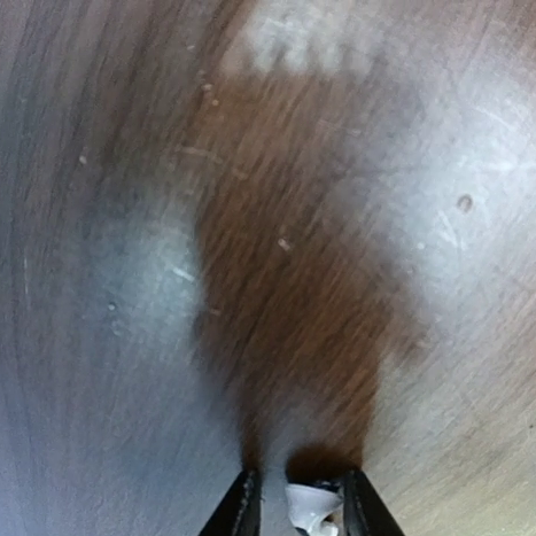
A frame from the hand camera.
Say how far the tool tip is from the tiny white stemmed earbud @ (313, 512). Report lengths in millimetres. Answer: I'd put it at 8 millimetres.
